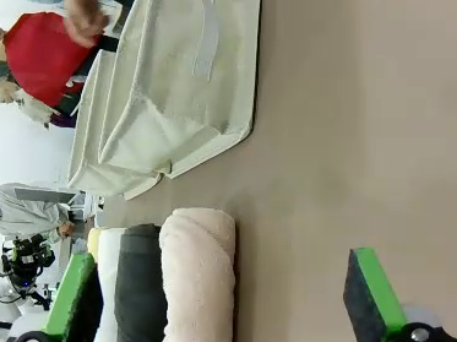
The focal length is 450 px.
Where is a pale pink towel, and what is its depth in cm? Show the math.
Position in the image: (195, 309)
Edge pixels: (167, 309), (233, 312)
Span in the image = sqrt((233 - 167)^2 + (312 - 309)^2) = 66 px
Physical span: about 6.4 cm
Depth = focal length * physical span / span in the image = 450 * 6.4 / 66 = 43.6 cm
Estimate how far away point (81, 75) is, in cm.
289.6
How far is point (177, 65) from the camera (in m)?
0.445
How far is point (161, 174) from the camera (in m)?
0.739
